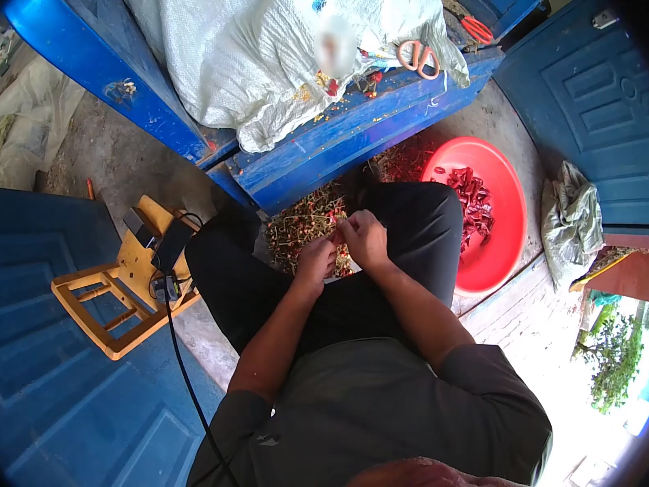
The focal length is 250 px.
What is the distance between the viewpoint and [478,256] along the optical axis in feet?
3.525

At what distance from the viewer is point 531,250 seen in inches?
45.99

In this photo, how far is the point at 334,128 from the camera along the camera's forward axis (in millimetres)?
433

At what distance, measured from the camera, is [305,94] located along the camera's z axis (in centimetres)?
37.6

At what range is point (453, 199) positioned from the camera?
1.571 ft

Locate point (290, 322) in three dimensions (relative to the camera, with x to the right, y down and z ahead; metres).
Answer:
(-0.059, 0.140, 0.423)

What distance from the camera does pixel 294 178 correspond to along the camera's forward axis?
529 mm

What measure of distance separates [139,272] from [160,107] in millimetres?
616

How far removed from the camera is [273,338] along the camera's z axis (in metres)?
0.407

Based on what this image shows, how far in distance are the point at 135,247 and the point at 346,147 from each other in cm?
67.2

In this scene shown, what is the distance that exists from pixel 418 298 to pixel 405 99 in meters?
0.415

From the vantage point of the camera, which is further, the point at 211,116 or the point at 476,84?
the point at 476,84

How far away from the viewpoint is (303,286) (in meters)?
0.437

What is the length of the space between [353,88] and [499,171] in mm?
926

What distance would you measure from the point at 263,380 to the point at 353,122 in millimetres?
501

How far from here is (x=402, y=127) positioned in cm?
61.5

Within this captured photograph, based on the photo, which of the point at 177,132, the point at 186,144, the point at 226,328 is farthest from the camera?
the point at 226,328

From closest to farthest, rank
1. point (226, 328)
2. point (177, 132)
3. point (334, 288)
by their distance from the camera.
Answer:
point (177, 132), point (226, 328), point (334, 288)

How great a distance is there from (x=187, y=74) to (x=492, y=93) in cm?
166.3

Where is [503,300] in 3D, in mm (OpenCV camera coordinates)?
(1018, 320, 1114)

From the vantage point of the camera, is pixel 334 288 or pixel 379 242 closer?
pixel 379 242

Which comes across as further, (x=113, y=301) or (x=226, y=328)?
(x=113, y=301)

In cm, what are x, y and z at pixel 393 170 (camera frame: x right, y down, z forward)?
(29.4, -30.5, 99.2)
